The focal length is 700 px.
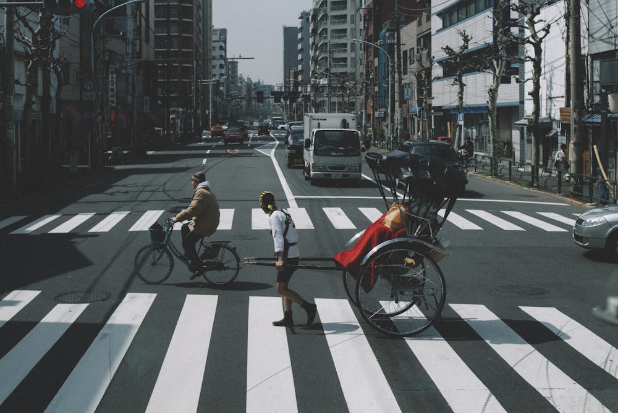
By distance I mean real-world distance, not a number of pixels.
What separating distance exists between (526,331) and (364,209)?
42.6 ft

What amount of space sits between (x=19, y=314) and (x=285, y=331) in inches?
152

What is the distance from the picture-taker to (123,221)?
63.6 ft

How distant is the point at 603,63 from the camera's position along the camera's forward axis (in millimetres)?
28594

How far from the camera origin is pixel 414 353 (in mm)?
8258

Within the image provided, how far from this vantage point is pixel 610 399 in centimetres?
671

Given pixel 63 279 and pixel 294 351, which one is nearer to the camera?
pixel 294 351

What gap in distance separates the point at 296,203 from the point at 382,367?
15.9 m

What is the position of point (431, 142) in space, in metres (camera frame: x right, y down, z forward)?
(4.88, -2.53, 28.06)

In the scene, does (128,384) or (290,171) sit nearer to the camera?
(128,384)

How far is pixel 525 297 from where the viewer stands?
437 inches

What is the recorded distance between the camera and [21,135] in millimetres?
39344

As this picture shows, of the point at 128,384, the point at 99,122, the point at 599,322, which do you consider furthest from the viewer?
the point at 99,122

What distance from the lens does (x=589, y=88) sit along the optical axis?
31.9 metres

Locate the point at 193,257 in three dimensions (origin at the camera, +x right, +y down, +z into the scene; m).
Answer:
(-1.92, 0.84, 11.68)

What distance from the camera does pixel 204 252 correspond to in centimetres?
1178

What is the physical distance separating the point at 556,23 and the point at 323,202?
20.0 meters

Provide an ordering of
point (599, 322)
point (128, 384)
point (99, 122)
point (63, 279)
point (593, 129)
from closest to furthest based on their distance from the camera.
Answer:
point (128, 384), point (599, 322), point (63, 279), point (593, 129), point (99, 122)

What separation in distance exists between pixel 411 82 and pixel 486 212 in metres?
57.1

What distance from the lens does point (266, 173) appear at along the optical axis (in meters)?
35.5

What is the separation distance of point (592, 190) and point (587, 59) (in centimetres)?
1086

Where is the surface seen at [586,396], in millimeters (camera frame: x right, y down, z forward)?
(2669, 1833, 6789)

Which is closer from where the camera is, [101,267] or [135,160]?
[101,267]
